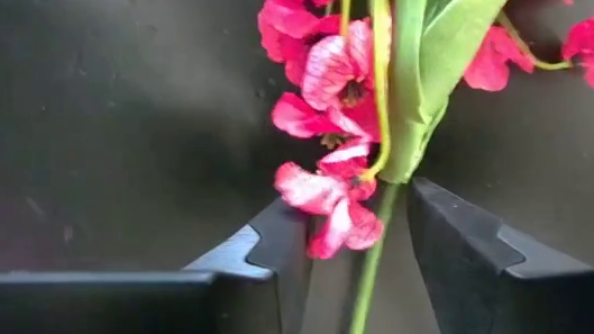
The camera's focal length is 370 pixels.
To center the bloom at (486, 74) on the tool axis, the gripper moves 4 centimetres to the right and 3 centimetres up.
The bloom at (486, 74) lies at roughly 11 centimetres from the camera.
